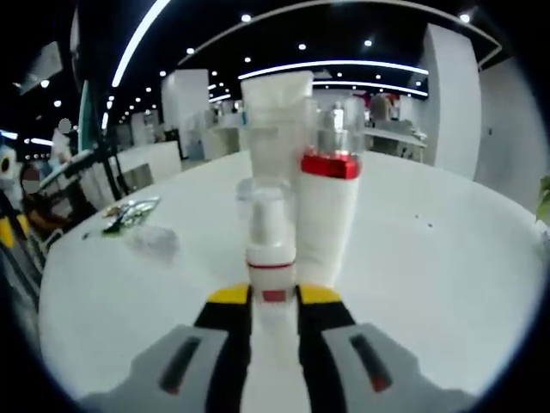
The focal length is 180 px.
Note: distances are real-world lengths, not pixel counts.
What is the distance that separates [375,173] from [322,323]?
0.541m

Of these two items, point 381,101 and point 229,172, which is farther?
point 381,101

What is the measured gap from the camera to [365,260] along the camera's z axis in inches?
7.77

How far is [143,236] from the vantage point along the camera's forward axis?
252 millimetres

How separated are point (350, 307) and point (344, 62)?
17.206ft

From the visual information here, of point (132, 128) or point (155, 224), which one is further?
point (132, 128)

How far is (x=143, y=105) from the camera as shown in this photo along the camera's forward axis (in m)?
3.520

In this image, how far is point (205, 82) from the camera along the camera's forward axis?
3.677 m

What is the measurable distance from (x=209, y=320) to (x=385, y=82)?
19.801 ft

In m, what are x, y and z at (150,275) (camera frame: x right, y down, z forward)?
(-0.160, 0.091, 0.179)

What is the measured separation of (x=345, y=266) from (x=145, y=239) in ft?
1.009

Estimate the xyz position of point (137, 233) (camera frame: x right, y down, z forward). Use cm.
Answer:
(-25.5, 5.3, 25.9)

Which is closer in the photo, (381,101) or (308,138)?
(308,138)

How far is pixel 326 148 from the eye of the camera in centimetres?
9.9

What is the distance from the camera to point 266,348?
0.376 ft

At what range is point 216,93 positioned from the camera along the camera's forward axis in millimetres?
4598

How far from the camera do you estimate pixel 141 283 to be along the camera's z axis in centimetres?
16.4

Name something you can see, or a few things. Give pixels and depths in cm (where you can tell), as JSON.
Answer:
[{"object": "small white bottle", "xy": [271, 255], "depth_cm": 9.6}, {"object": "red band", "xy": [330, 166]}, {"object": "tall white tube", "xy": [275, 112], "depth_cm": 11.0}]
